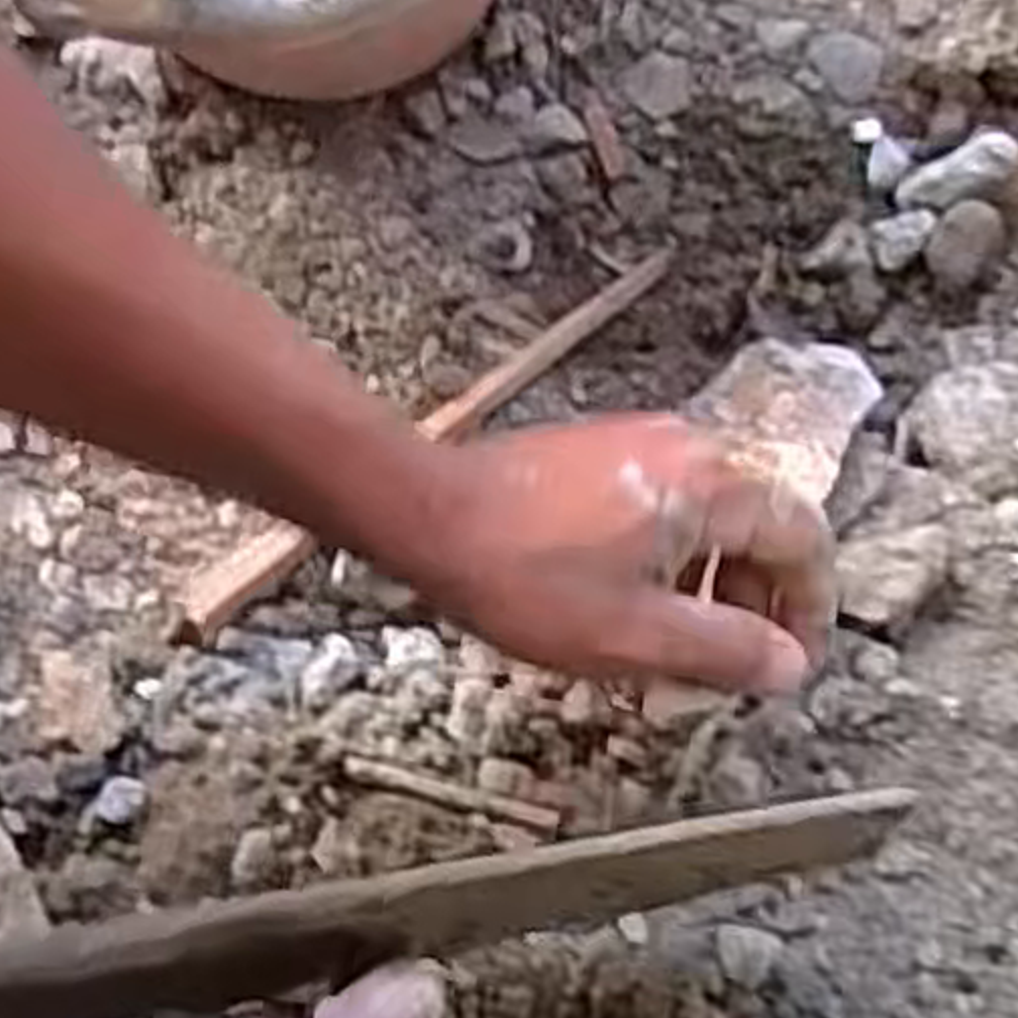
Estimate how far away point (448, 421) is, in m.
0.61
